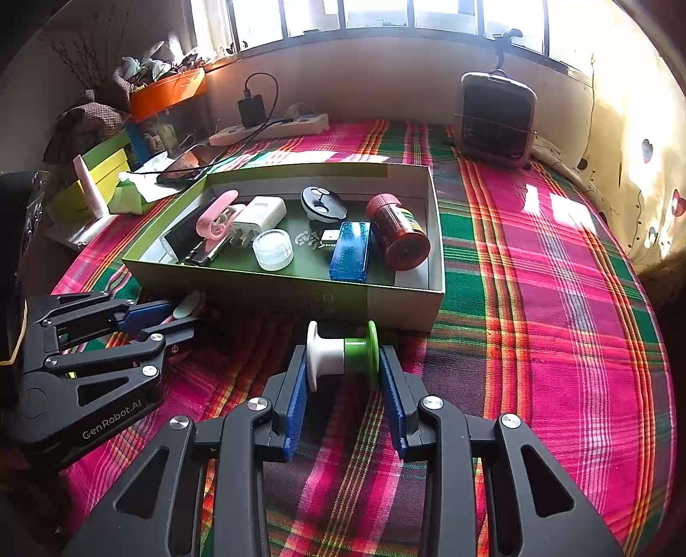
- What distance separates the spot at (331, 159) from the camera?
A. 0.326 m
B. 0.202 m
- A. 0.326 m
- In this picture, how far from the camera is the spot at (130, 251)?
A. 0.173 m
B. 0.806 m
C. 0.373 m
- A. 0.173 m
- how far the spot at (331, 159) from the spot at (334, 64)
A. 0.559 m
B. 1.811 m
C. 1.006 m
D. 0.311 m
- D. 0.311 m
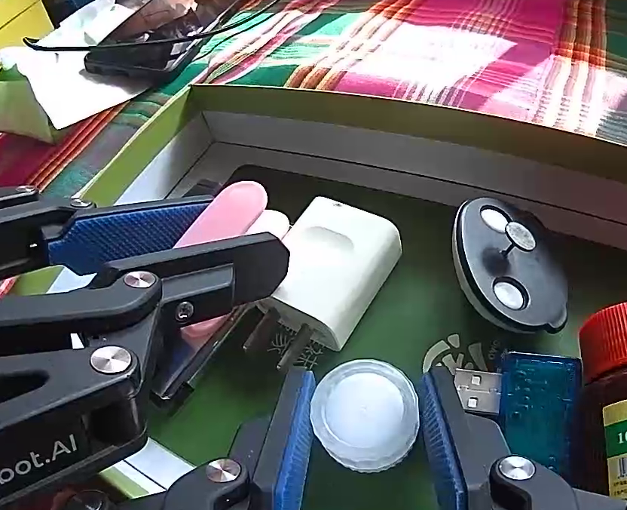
- What distance separates the spot at (178, 217) from the camera?
A. 0.141 m
B. 0.083 m
- A. 0.141 m
- In this picture, how far from the camera is the spot at (396, 155)?
A. 0.172 m
B. 0.332 m
- A. 0.172 m
- how far the spot at (405, 298) from the spot at (202, 257)
A. 0.017 m
B. 0.034 m
C. 0.069 m
- C. 0.069 m
